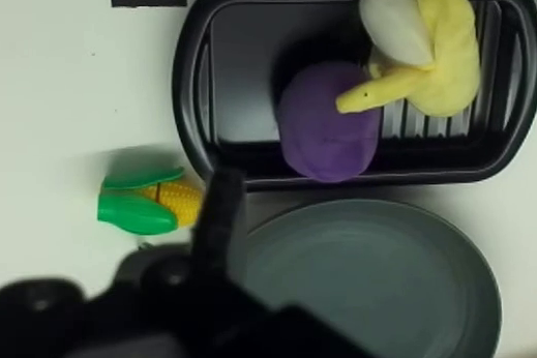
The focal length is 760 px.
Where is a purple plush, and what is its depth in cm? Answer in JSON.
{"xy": [326, 137], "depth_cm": 48.4}
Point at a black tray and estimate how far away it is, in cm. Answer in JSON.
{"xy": [267, 26], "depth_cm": 51.2}
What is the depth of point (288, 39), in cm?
51.8
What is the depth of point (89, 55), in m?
0.52
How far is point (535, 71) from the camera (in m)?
0.52
